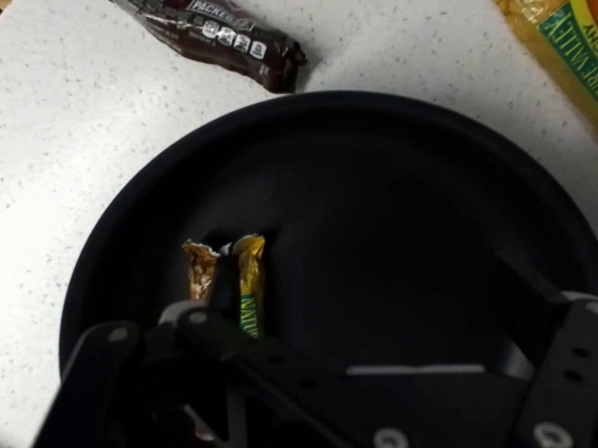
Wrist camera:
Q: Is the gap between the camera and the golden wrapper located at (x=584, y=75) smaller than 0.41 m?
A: Yes.
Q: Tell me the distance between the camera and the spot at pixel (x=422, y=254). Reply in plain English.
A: Roughly 0.277 m.
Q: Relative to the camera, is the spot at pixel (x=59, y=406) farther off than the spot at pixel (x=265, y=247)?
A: No.
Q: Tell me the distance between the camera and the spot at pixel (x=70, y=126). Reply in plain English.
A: It's 0.261 m away.
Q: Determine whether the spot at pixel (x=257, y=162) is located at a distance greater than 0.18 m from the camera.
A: Yes.
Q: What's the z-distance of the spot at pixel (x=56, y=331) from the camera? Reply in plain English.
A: Roughly 0.288 m from the viewpoint.
